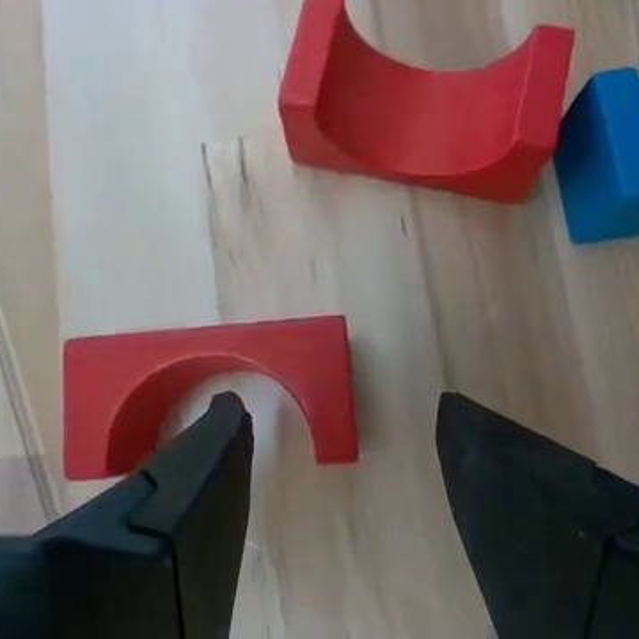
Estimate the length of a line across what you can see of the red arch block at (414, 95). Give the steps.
Actual span: about 6.0 cm
Opposite edges: (285, 75), (560, 119)
Span in pixels = sqrt((560 - 285)^2 + (119 - 75)^2) = 278 px
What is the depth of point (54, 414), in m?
0.15
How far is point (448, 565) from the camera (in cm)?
13.4
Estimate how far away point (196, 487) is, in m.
0.07
